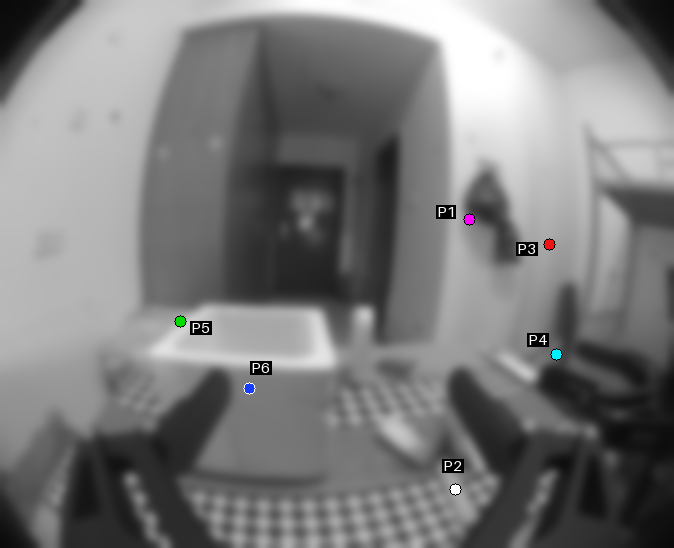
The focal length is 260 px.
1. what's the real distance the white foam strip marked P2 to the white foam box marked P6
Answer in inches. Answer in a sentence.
The straight-line distance between the white foam strip marked P2 and the white foam box marked P6 is 10.1 inches.
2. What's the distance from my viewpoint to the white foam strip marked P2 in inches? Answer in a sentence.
The distance between the lens and the white foam strip marked P2 is 8.4 inches.
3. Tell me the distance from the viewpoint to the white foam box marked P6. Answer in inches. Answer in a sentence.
Looking through the camera, the white foam box marked P6 is about 8.0 inches away.
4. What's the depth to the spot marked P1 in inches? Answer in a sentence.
Along the camera's viewing axis, the spot marked P1 is 54.6 inches out.
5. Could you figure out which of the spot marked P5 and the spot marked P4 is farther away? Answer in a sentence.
Between the spot marked P5 and the spot marked P4, the object deeper in the scene is the spot marked P4.
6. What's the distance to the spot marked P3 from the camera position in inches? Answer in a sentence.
In this image, the depth of the spot marked P3 is roughly 60.6 inches.
